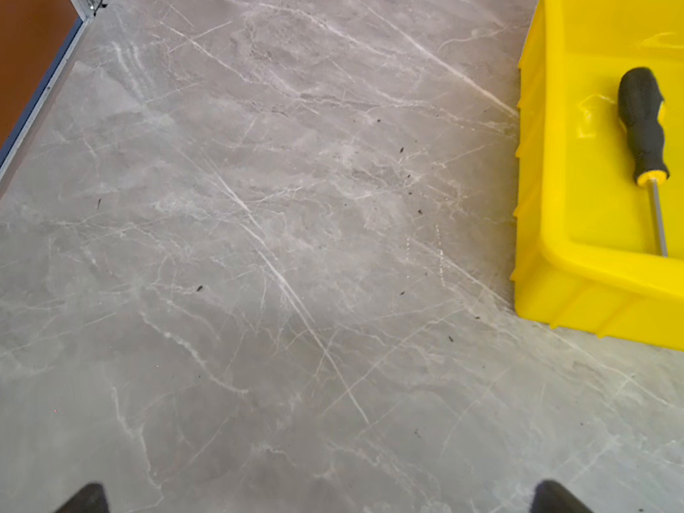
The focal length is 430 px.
What is the depth value of the screwdriver?
28.0cm.
What's the spatial distance between the spot at (170, 79) and the spot at (496, 248)?
29.1cm.
please estimate depth for the spot at (184, 33)
39.8cm.
